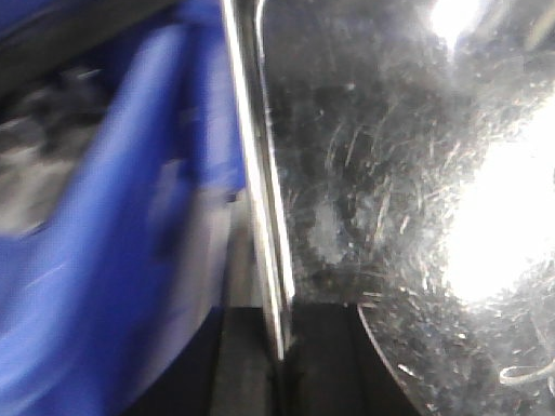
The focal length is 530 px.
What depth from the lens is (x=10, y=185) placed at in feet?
1.319

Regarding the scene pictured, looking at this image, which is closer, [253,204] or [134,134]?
[253,204]

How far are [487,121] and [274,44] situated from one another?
0.075 meters

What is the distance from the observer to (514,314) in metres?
0.160

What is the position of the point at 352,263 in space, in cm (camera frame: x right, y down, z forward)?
(2.1, 1.6, 15.2)

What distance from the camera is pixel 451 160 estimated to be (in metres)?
0.171

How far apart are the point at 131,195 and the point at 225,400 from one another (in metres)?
0.181

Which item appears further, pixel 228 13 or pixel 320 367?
pixel 228 13

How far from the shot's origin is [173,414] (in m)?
0.075

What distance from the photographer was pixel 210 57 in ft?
1.271

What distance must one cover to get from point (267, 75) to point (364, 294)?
0.076 meters

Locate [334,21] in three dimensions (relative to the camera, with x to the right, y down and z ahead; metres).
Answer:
(0.019, -0.062, 0.175)

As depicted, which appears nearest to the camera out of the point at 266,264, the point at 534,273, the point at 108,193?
the point at 266,264

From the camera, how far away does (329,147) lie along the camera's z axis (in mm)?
165

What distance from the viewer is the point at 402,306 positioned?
153 mm

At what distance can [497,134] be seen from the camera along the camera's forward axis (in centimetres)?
17.6

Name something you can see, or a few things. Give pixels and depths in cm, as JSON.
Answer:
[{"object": "blue bin", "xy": [104, 276], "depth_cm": 20.3}, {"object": "silver tray", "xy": [427, 166], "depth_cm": 16.9}]

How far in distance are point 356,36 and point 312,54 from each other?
0.69 inches
